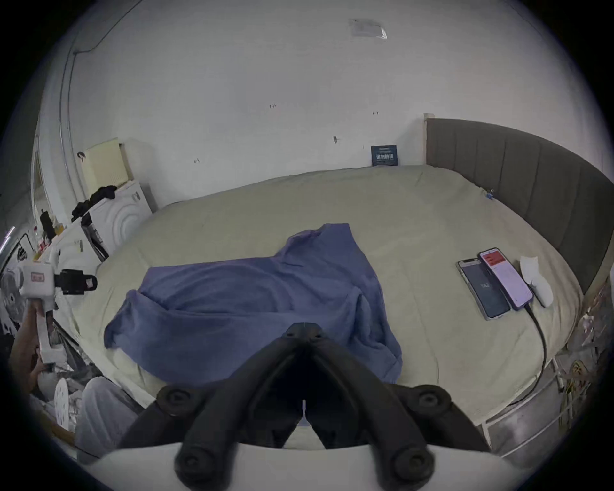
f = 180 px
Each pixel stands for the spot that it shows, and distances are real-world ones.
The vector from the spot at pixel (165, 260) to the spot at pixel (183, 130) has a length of 42.0 inches.
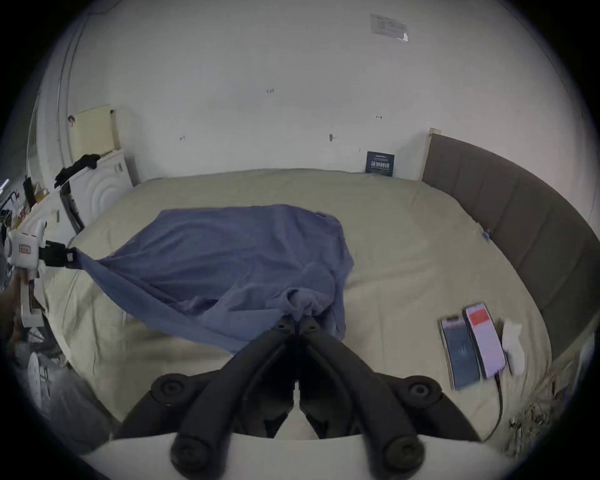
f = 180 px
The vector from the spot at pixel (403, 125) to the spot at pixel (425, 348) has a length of 42.8 inches.
